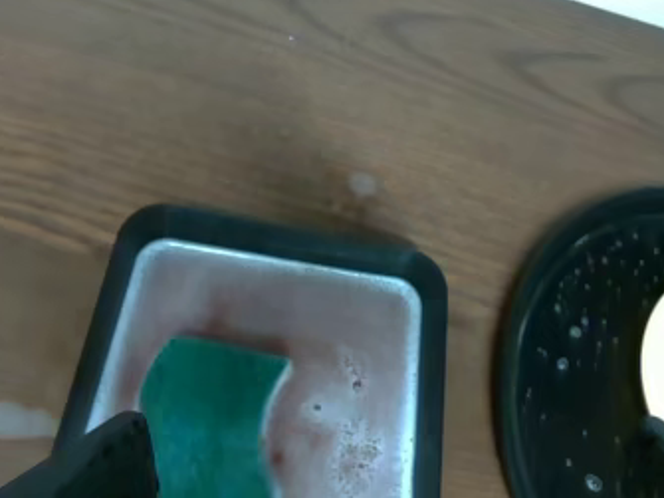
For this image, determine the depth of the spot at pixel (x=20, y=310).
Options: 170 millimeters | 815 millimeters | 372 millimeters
372 millimeters
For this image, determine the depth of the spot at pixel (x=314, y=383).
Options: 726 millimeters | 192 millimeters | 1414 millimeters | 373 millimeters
373 millimeters
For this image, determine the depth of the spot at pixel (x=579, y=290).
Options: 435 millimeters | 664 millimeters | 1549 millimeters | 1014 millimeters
435 millimeters
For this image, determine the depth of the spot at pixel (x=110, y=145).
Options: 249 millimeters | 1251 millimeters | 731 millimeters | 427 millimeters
427 millimeters
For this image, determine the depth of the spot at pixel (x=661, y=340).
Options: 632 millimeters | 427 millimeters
427 millimeters
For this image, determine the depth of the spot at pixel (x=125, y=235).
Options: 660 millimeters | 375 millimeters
375 millimeters
